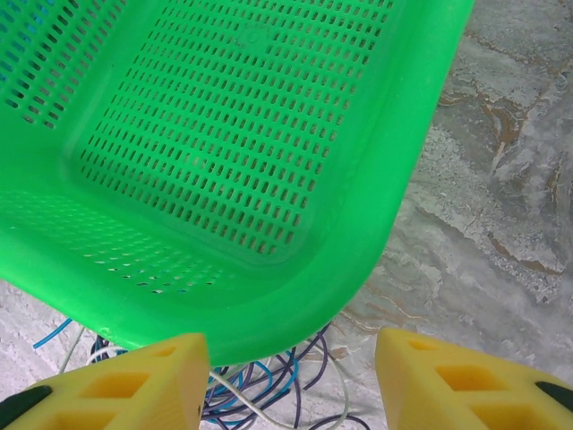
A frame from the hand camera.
<question>Tell me if the tool tip is pointed at the green basket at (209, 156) with no more than 0.022 meters of miss. Yes or no?</question>
<answer>no</answer>
<question>Tool tip moves 0.3 meters along its heading. Still short of the green basket afterwards? Yes or no?</question>
<answer>no</answer>
